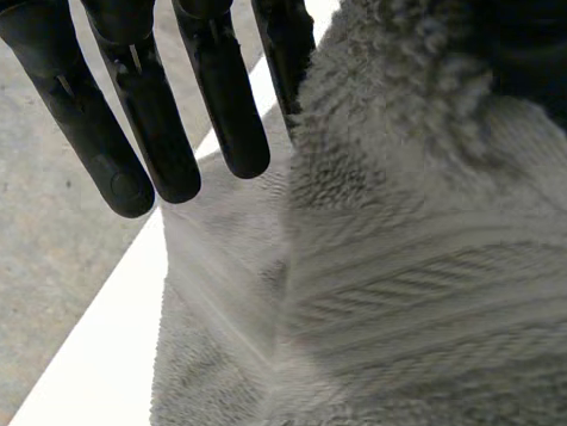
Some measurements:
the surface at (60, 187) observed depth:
54.0 cm
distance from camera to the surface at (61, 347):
54.9 cm
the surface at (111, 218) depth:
56.8 cm
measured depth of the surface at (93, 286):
56.4 cm
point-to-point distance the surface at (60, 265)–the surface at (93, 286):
4.7 cm
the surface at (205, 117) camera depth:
60.8 cm
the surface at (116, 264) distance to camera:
57.3 cm
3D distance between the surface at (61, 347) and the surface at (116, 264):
11.8 cm
